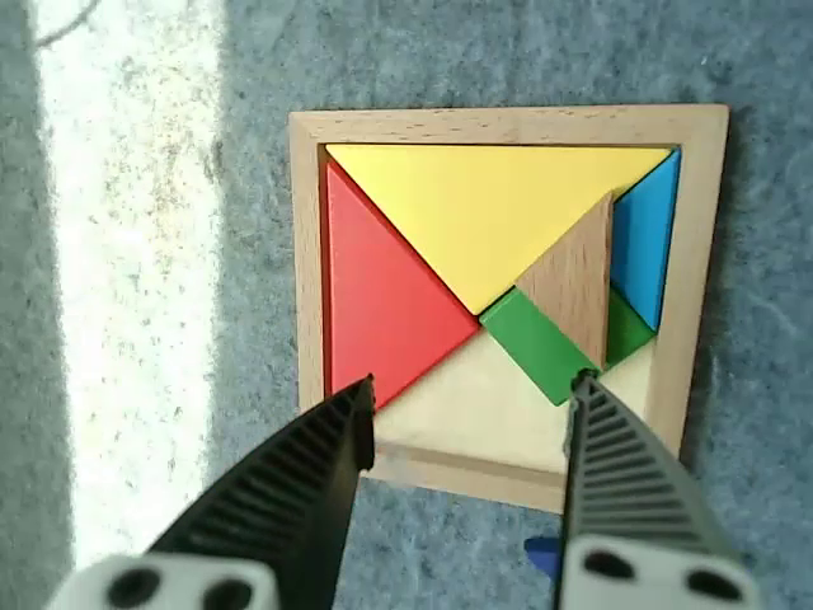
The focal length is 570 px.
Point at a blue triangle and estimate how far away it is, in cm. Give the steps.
Location: (645, 234)
Opposite edges: (613, 233), (669, 240)
Apparent size = √((669 − 613)² + (240 − 233)²) = 56 px
Real size ≈ 1.4 cm
Depth = focal length × real size / apparent size = 570 × 1.4 / 56 = 14.2 cm
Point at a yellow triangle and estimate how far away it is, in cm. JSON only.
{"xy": [489, 211], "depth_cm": 16.2}
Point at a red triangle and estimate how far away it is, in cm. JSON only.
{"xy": [380, 291], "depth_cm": 17.9}
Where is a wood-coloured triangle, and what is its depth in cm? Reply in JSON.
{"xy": [577, 278], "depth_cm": 15.9}
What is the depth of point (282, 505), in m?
0.09
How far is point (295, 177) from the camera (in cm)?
18.0
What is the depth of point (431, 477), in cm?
19.4
